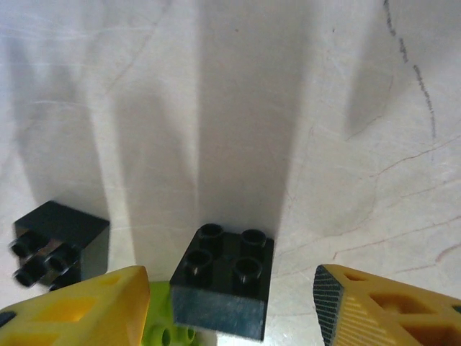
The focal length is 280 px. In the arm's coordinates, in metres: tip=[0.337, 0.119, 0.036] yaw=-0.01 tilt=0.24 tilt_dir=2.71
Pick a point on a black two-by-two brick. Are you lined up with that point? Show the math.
Black two-by-two brick: at (225, 269)
Going straight down, the gripper lands at: (231, 280)
Error right in the picture ≈ -0.002 m
Error up in the picture ≈ 0.003 m
Picture right, in the arm's axes = (cos(yaw), sin(yaw)) = (cos(-0.01), sin(-0.01)) = (1.000, -0.010)
Picture up, in the arm's axes = (-sin(yaw), cos(yaw)) = (0.010, 1.000)
Move = error right * picture right + error up * picture up = -0.002 * (1.000, -0.010) + 0.003 * (0.010, 1.000) = (-0.002, 0.003) m
New position = tip + move = (0.337, 0.119) + (-0.002, 0.003) = (0.335, 0.122) m
Length of the move = sqrt((-0.002)^2 + 0.003^2) = 0.004 m
Lined up (within 0.02 m)? 0.004 < 0.02, so yes
